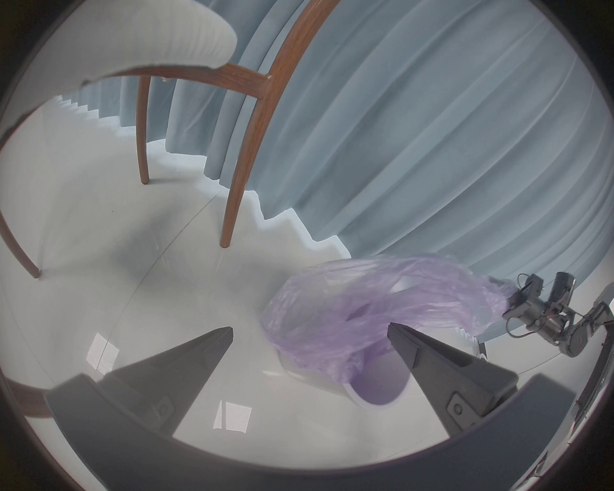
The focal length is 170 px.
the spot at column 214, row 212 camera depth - 46.3 centimetres
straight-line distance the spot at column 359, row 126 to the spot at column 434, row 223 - 41.2 centimetres
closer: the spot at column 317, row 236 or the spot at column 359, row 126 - the spot at column 359, row 126
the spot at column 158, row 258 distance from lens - 30.8 centimetres
